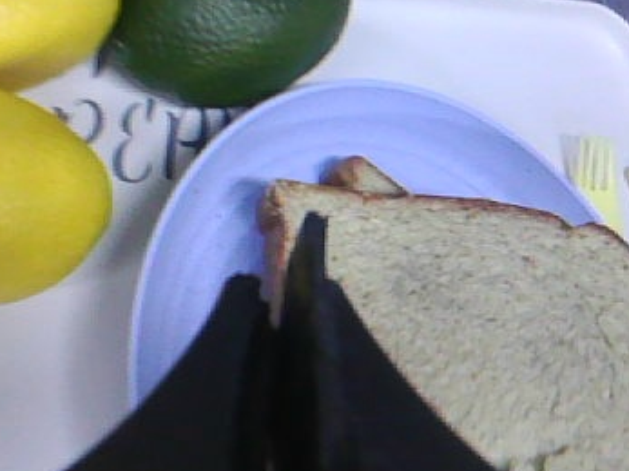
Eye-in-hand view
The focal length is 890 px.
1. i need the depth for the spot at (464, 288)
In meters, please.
0.284m
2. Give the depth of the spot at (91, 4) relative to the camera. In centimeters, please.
24.5cm
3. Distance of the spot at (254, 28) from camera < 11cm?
nope
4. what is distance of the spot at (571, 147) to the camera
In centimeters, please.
41.2cm
